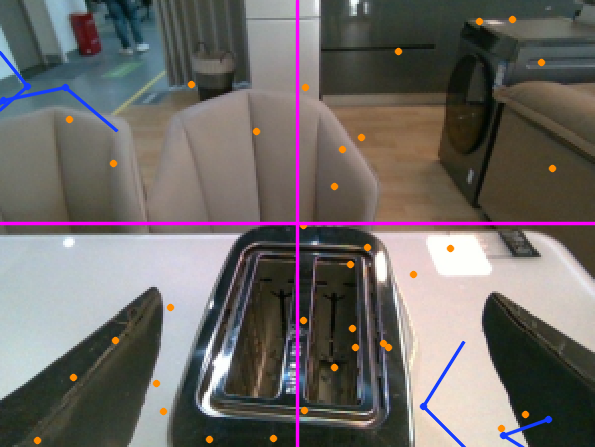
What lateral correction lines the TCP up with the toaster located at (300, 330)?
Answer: 0.001 metres to the left
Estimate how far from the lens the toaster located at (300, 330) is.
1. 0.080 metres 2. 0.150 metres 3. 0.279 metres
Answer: 3.
